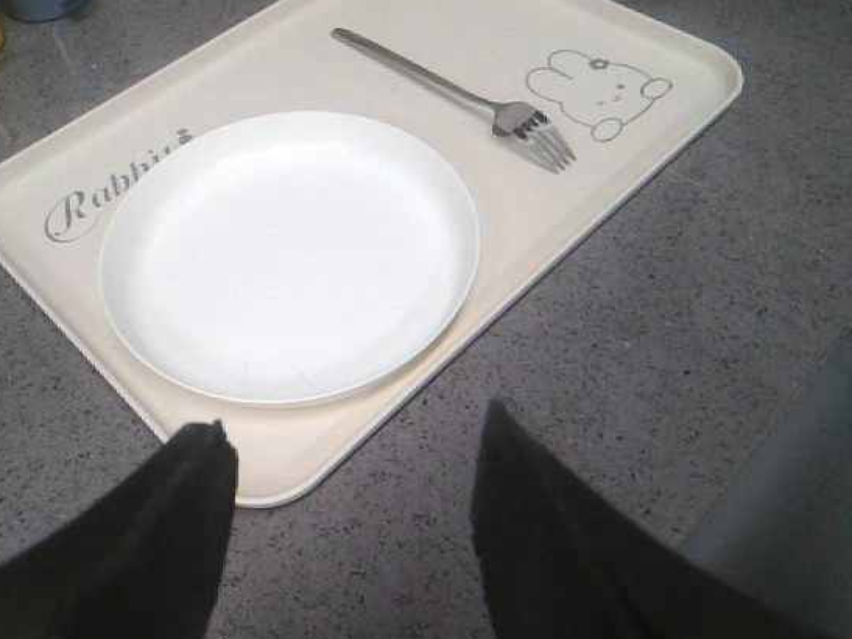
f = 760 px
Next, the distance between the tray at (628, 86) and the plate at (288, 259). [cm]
22.9
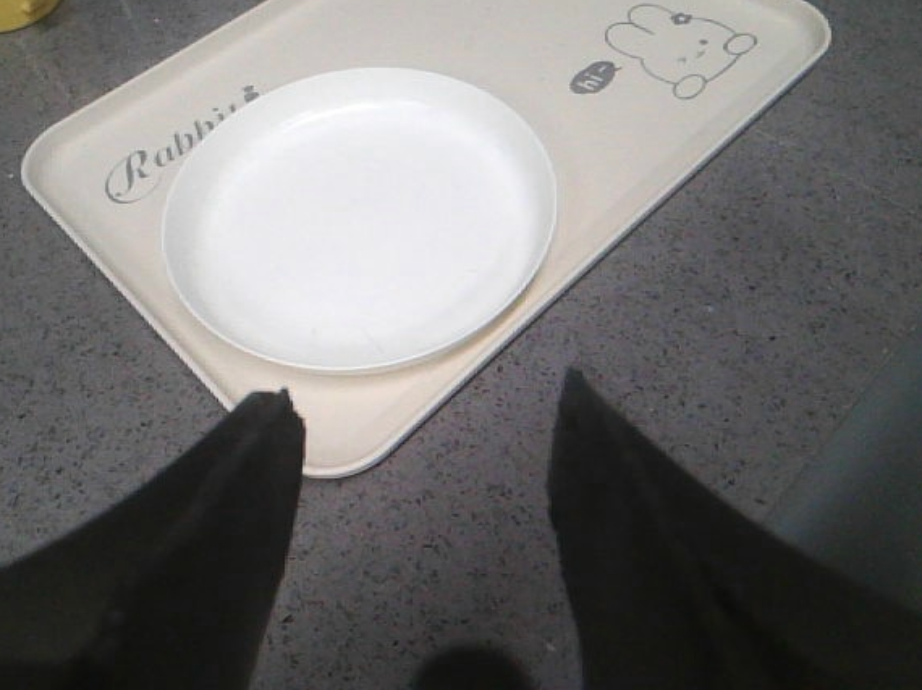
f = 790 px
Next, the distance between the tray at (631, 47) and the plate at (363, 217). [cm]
19.0
